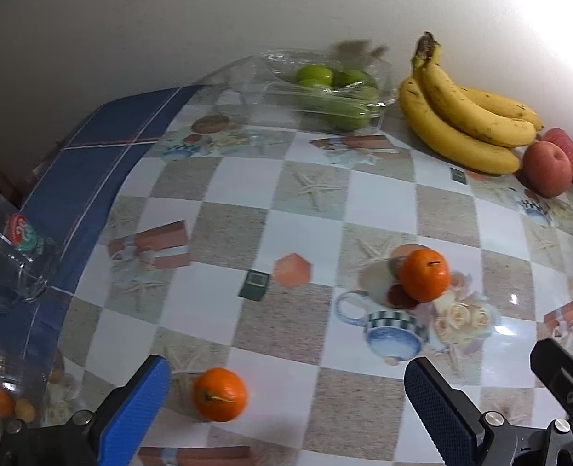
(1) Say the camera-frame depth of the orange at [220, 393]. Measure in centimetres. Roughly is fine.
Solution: about 15 centimetres
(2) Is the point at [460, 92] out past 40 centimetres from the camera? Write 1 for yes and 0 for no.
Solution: 0
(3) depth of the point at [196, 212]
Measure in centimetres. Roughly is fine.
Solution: about 26 centimetres
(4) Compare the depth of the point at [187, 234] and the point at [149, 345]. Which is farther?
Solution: the point at [187, 234]
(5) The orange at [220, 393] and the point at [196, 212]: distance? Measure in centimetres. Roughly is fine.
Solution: about 17 centimetres
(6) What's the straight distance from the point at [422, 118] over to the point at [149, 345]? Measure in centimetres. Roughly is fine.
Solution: about 35 centimetres
